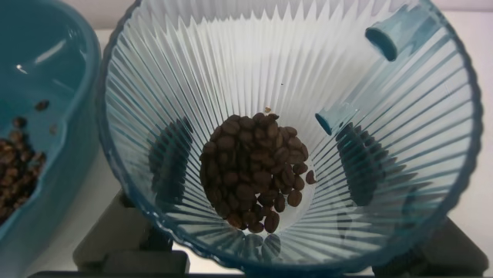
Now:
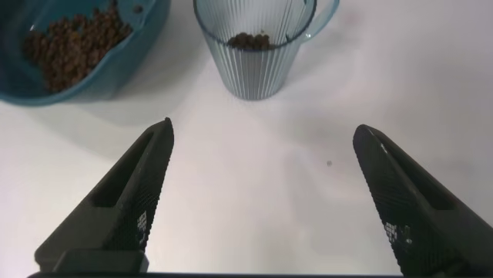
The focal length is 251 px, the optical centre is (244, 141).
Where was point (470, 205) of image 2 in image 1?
out of view
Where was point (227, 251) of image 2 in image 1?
out of view
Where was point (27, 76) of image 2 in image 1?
out of view
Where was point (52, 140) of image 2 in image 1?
out of view
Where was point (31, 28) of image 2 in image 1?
out of view
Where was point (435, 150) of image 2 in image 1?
out of view
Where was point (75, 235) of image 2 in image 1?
on the gripper
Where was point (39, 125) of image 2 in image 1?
out of view
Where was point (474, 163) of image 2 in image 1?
out of view
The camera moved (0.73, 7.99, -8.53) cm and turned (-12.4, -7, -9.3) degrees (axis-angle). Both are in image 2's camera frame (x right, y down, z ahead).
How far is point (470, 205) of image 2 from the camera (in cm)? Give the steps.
Match in image 1: out of view, so can't triangulate
Depth ~ 24.5 cm
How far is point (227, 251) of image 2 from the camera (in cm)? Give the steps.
Match in image 1: out of view, so can't triangulate
Depth ~ 23.9 cm
